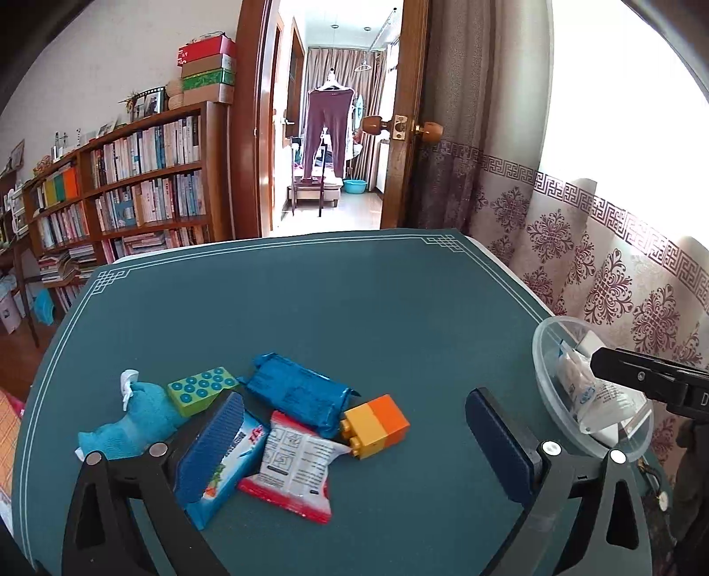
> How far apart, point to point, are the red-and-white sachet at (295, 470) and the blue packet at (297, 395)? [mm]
It comes to 65 millimetres.
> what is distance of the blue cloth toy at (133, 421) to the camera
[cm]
It's about 14.8 centimetres away.
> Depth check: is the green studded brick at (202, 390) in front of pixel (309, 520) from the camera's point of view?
no
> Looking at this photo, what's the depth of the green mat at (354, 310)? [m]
Roughly 0.330 metres from the viewpoint.
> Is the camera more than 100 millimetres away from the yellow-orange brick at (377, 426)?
yes
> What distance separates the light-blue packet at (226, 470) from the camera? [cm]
15.1 centimetres, roughly.
